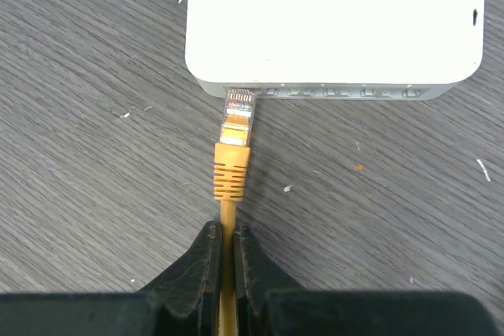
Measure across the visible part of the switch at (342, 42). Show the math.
Physical size ≈ 10.1 cm
Endpoints: (185, 42), (482, 42)
Size in pixels = 482 - 185 = 297 px
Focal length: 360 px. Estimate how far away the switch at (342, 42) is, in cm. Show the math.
Depth = focal length × physical size / size in pixels = 360 × 10.1 / 297 = 12.2 cm
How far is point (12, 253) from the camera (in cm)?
16.5
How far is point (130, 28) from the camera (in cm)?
16.0
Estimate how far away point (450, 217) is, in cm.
14.1
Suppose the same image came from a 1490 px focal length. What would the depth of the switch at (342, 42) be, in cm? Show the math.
Depth = focal length × physical size / size in pixels = 1490 × 10.1 / 297 = 50.7 cm
